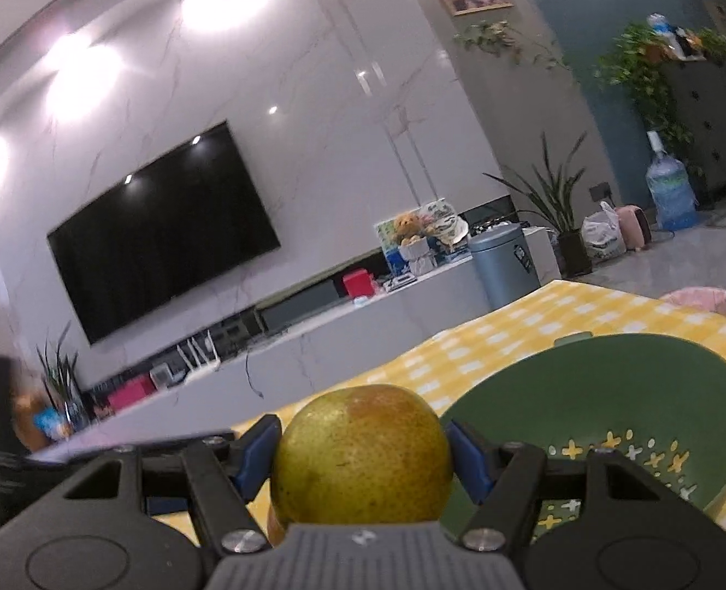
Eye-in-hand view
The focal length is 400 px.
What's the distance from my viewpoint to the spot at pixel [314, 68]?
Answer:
about 6.2 ft
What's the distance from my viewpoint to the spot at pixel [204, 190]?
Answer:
about 6.1 ft
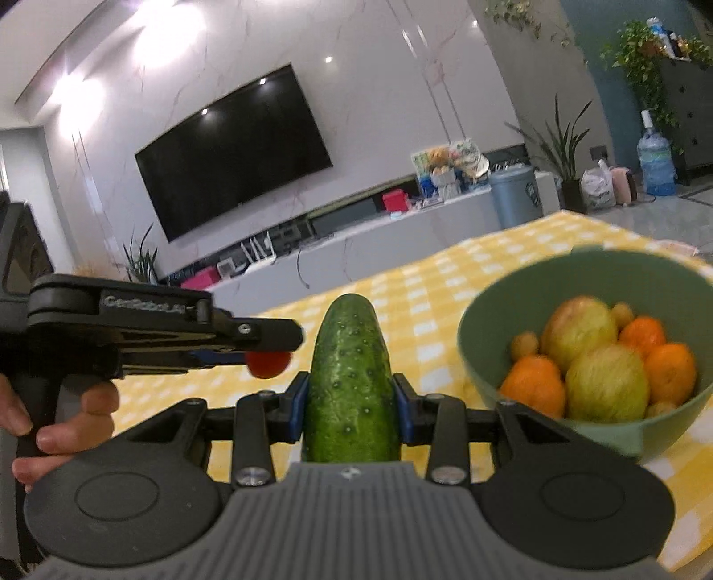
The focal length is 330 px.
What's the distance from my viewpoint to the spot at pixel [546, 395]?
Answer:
about 0.5 ft
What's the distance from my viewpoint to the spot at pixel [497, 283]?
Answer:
about 0.8 ft
